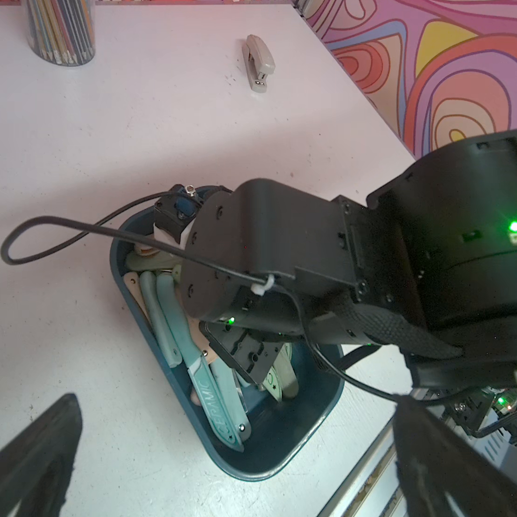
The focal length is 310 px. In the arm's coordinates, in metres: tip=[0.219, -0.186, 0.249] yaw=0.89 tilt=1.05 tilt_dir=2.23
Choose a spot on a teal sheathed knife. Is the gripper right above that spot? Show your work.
Teal sheathed knife: pixel (223, 427)
Where the gripper would land: (138, 425)
Gap right in the image ≈ 0.077 m
Gap up in the image ≈ -0.001 m
Image right, in the arm's axes = (cos(yaw), sin(yaw)) = (cos(0.89), sin(0.89)) = (0.629, 0.777)
Image up, in the arm's axes = (-sin(yaw), cos(yaw)) = (-0.777, 0.629)
Move = gap right × image right + gap up × image up = 0.077 × (0.629, 0.777) + (-0.001) × (-0.777, 0.629) = (0.049, 0.059) m
Target = tip + move = (0.219, -0.186) + (0.049, 0.059) = (0.268, -0.127) m
Length of the move = √(0.049² + 0.059²) = 0.077 m
Lined up (within 0.02 m)? 0.077 ≥ 0.02, so no
